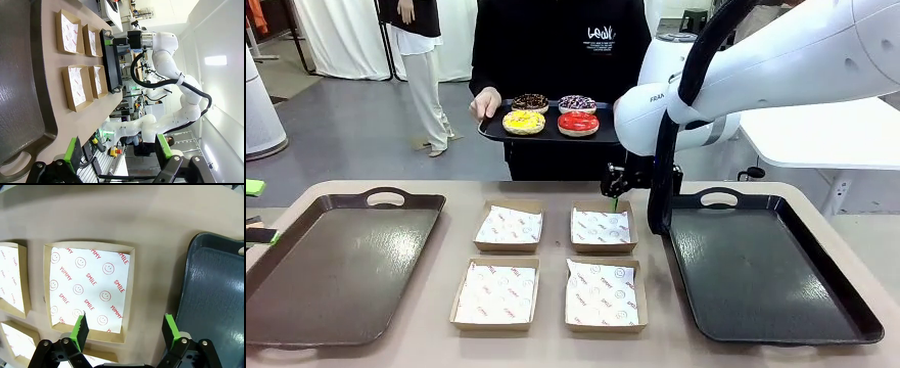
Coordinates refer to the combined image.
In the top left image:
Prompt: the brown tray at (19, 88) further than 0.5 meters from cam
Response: no

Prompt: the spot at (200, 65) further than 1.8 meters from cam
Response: yes

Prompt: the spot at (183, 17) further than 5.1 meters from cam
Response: no

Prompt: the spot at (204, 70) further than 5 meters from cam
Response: no

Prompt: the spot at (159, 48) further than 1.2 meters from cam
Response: no

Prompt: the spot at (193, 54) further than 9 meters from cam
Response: no

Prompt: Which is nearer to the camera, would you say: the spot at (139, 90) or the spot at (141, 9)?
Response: the spot at (139, 90)

